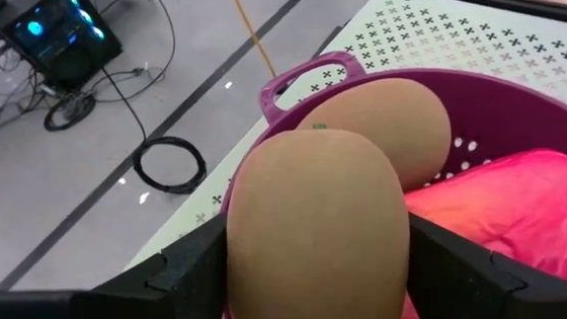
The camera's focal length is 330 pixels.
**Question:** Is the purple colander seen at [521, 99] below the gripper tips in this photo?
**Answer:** no

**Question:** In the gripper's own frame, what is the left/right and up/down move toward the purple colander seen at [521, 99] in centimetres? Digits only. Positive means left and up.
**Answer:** [-8.8, 3.5]

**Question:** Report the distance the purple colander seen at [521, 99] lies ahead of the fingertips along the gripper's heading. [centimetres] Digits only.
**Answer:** 3.7

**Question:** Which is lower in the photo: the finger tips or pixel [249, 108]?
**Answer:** the finger tips

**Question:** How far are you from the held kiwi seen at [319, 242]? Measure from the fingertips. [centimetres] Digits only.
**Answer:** 3.6

